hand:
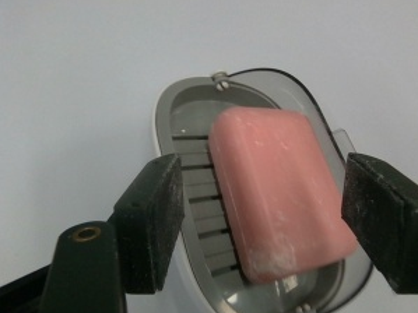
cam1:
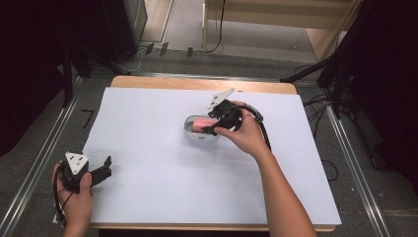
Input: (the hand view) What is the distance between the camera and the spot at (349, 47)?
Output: Estimated at 23cm.
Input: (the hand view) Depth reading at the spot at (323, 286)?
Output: Roughly 13cm.
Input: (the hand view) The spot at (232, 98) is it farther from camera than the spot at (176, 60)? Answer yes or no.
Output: no
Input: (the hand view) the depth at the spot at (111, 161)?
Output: Roughly 20cm.
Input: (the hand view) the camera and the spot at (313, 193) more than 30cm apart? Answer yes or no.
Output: no
